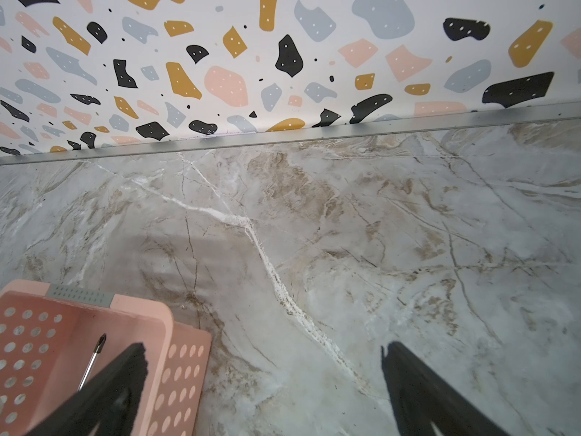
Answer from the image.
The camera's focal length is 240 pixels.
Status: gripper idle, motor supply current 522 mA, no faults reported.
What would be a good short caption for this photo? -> Pink basket on a marbled surface
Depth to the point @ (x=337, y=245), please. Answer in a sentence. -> The range from the camera to the point @ (x=337, y=245) is 25.8 cm.
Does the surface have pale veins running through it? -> Yes, it does
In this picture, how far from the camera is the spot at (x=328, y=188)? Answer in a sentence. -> Along the camera's viewing axis, the spot at (x=328, y=188) is 28.8 cm out.
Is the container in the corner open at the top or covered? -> Open at the top
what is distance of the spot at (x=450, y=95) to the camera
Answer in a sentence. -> Judging by eye, the spot at (x=450, y=95) is 30.4 cm from the camera.
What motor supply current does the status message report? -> The status message reports a motor supply current of 522 mA.
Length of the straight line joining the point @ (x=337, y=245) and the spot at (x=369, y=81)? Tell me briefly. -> Straight-line distance, the point @ (x=337, y=245) to the spot at (x=369, y=81): 18.7 cm.
